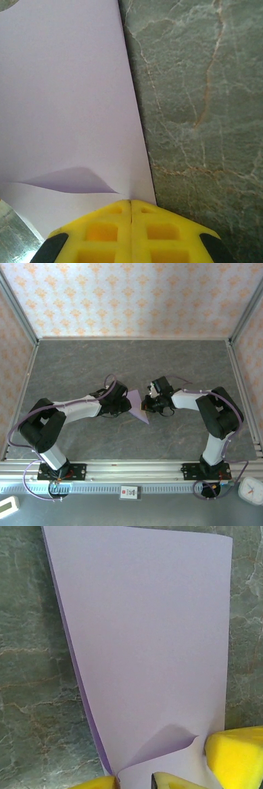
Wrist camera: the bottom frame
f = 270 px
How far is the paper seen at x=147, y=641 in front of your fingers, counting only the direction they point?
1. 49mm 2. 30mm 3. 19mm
1
